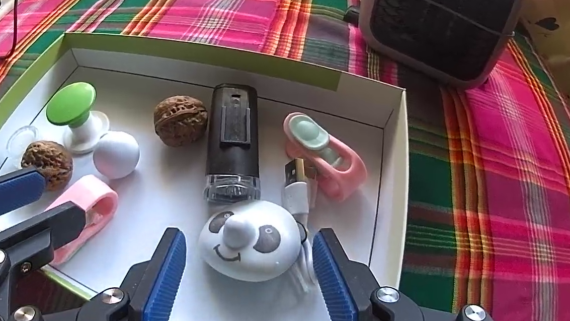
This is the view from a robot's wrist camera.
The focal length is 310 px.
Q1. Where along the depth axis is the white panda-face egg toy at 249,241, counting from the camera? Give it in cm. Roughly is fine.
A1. approximately 12 centimeters

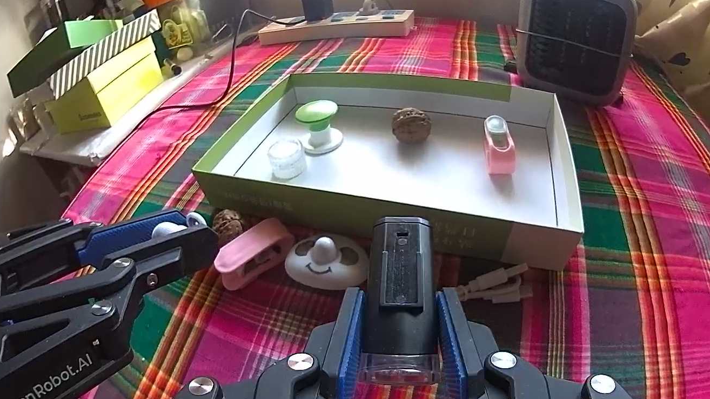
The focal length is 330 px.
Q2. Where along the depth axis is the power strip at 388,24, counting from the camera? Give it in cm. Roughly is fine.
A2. approximately 43 centimeters

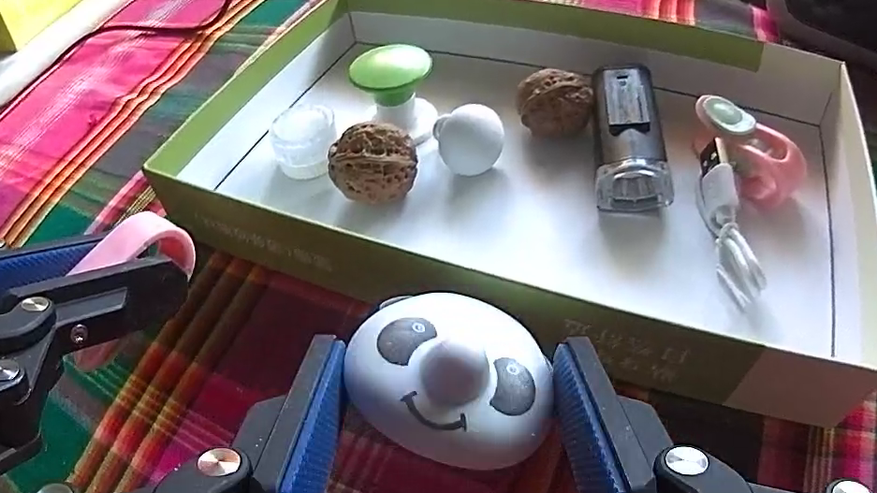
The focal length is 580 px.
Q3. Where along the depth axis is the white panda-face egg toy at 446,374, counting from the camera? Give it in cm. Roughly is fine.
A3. approximately 11 centimeters

